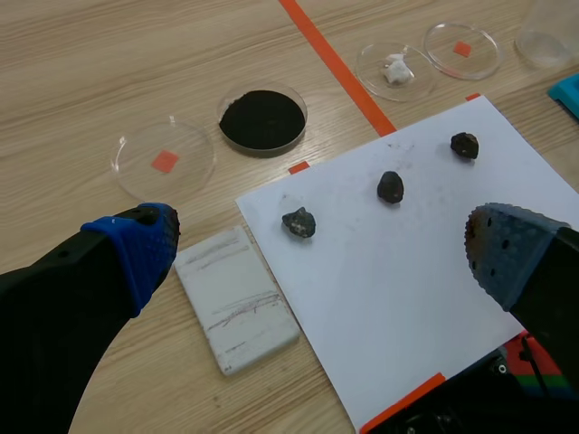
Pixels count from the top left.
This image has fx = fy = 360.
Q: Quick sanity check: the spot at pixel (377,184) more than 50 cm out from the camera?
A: no
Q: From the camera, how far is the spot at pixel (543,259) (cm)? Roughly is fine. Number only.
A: 8
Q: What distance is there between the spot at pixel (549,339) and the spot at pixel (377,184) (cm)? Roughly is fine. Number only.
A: 26
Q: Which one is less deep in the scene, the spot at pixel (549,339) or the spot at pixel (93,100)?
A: spot at pixel (549,339)
